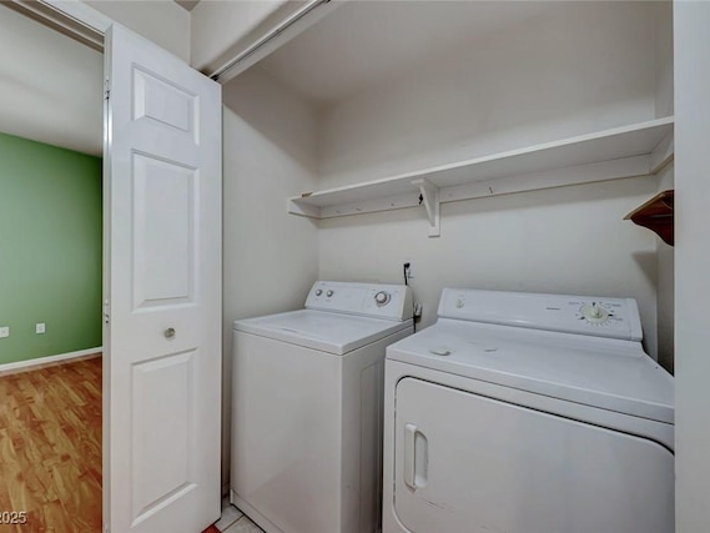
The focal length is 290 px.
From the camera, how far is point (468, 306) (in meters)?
1.41

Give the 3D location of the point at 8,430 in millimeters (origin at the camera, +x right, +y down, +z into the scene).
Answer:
(-2499, 1176, 2096)

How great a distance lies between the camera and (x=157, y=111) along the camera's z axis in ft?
3.91

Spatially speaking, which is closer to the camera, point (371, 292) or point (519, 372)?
point (519, 372)

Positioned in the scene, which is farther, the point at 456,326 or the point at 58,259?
the point at 58,259

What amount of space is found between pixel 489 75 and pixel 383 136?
0.67 metres

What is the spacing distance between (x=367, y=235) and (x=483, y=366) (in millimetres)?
1238

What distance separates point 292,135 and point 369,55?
69 cm

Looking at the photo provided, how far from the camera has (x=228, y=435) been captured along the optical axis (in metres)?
1.56

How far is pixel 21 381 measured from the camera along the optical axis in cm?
300

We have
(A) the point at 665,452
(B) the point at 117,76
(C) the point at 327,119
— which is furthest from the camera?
(C) the point at 327,119

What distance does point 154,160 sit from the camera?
1183 mm

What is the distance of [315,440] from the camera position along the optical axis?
3.82ft

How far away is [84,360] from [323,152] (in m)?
4.05

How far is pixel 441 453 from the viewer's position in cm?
91

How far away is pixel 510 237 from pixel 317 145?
1.53 m

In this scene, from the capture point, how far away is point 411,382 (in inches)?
38.6

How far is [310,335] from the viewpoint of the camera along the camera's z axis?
1.24m

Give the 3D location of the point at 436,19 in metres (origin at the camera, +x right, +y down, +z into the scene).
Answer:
(0.40, -1.23, 1.44)

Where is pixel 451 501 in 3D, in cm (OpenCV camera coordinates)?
(30, 73, 90)

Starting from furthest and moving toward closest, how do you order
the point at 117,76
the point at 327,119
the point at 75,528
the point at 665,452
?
the point at 327,119 → the point at 75,528 → the point at 117,76 → the point at 665,452

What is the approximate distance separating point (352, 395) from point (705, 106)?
1175mm

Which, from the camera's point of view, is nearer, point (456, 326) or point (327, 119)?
point (456, 326)
